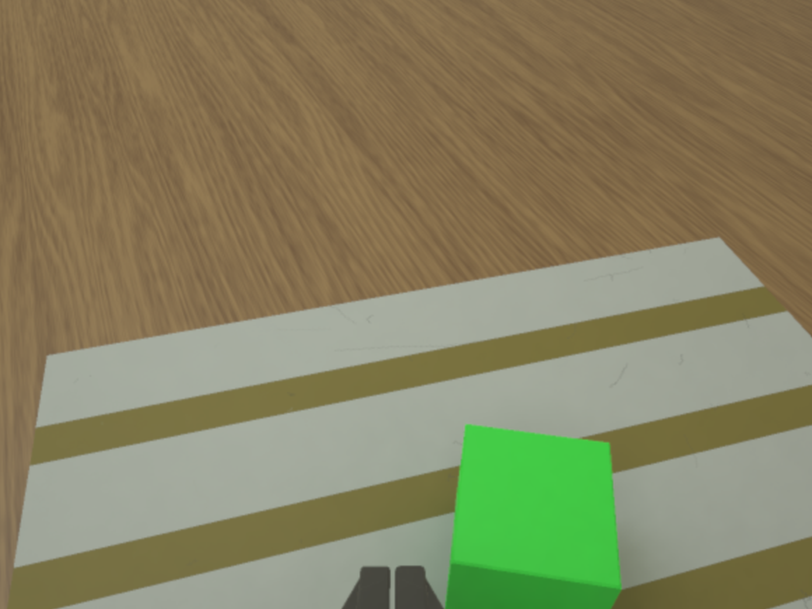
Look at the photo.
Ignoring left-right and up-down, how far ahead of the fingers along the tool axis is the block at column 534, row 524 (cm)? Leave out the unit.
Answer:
2.8
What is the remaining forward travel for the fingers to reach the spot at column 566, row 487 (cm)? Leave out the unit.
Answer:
3.6
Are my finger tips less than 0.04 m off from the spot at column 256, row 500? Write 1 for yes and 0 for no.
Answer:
0
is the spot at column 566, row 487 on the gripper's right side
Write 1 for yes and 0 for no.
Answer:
1
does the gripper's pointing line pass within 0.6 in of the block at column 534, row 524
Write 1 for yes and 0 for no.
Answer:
0
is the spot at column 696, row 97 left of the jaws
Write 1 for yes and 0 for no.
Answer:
0
